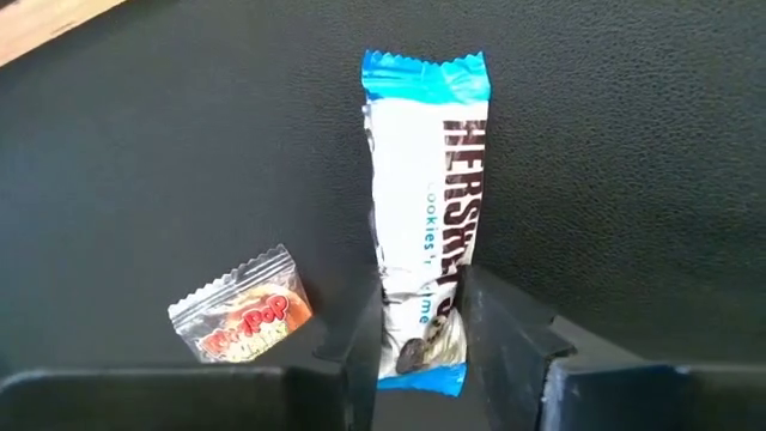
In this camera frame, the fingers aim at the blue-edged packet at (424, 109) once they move up.
